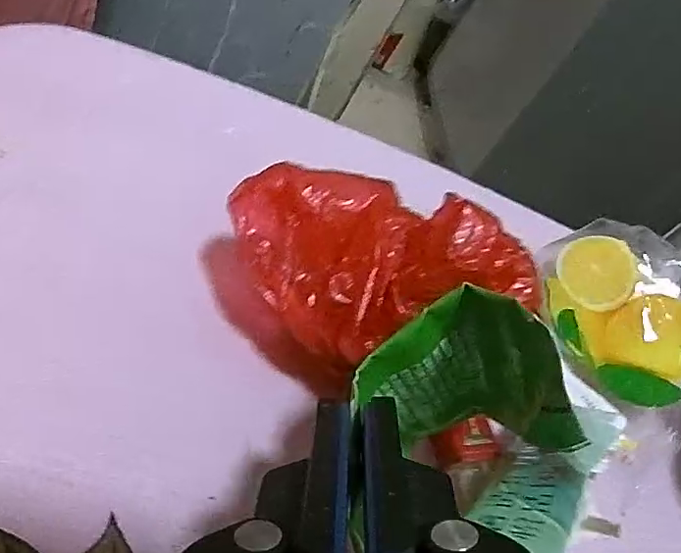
the surface at <453, 15> depth (from camera) ... 137 centimeters
the red bag at <365, 260> camera depth ... 17 centimeters
distance camera to the surface at <229, 114> ... 26 centimeters
camera depth of the surface at <101, 332> ... 16 centimeters
larger camera distance the green wrapper at <463, 358> or the surface at <638, 31> ... the surface at <638, 31>
nearer to lens (the surface at <530, 371> / the surface at <377, 227>) ... the surface at <530, 371>
the surface at <221, 416> camera distance ... 17 centimeters
